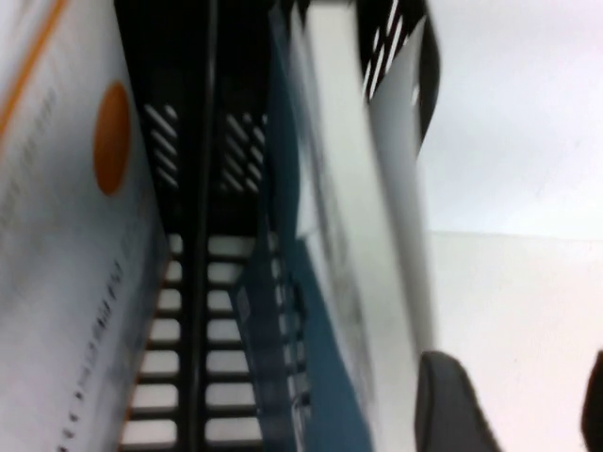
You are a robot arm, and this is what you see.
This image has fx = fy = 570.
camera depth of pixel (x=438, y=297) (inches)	19.0
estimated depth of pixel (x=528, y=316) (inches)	19.3
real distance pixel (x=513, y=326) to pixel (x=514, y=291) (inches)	1.3
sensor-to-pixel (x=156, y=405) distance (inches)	14.8
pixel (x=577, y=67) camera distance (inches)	13.1
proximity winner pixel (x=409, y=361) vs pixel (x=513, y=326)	pixel (x=409, y=361)
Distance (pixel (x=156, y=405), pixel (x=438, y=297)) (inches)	9.6
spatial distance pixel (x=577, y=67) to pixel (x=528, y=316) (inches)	9.2
